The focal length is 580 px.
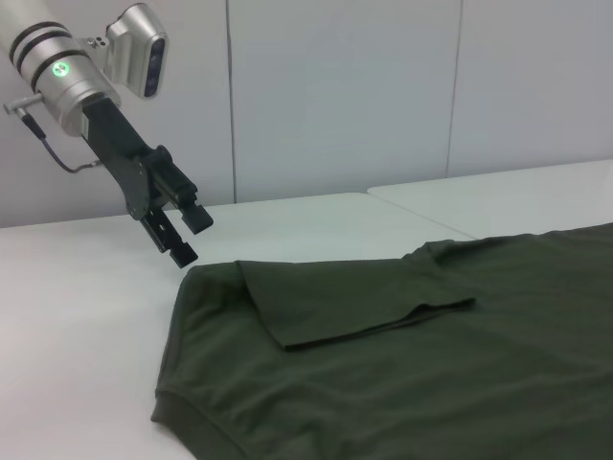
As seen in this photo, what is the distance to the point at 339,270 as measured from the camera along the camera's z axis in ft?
1.812

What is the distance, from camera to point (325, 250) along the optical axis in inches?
25.47

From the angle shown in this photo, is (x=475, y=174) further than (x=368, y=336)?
Yes

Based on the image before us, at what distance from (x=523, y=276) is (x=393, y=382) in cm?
24.5

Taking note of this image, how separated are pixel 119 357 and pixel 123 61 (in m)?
0.302

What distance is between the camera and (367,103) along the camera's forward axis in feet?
2.993

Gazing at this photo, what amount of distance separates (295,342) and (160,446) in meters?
0.133

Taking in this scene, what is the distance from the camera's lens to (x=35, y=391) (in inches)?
14.96

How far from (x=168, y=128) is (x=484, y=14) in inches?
21.04

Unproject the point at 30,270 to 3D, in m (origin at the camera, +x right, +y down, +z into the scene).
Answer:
(-0.280, 0.039, 0.581)

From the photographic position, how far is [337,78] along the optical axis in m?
0.880

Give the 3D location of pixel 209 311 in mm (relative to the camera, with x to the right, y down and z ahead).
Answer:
(-85, 66, 478)

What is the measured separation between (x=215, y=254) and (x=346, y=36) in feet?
1.378

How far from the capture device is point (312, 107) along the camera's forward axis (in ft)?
2.890

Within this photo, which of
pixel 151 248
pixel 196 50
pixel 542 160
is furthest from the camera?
pixel 542 160

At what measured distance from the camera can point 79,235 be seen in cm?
68.8

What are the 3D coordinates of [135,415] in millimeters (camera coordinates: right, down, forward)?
(-107, 112, 355)

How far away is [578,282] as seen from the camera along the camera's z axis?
55.9cm

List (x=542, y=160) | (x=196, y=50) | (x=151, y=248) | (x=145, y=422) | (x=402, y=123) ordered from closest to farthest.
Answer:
(x=145, y=422)
(x=151, y=248)
(x=196, y=50)
(x=402, y=123)
(x=542, y=160)

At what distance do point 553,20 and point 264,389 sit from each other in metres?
0.886

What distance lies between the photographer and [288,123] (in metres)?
0.874

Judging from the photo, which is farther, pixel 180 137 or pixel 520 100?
pixel 520 100

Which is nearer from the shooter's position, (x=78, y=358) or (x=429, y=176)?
(x=78, y=358)
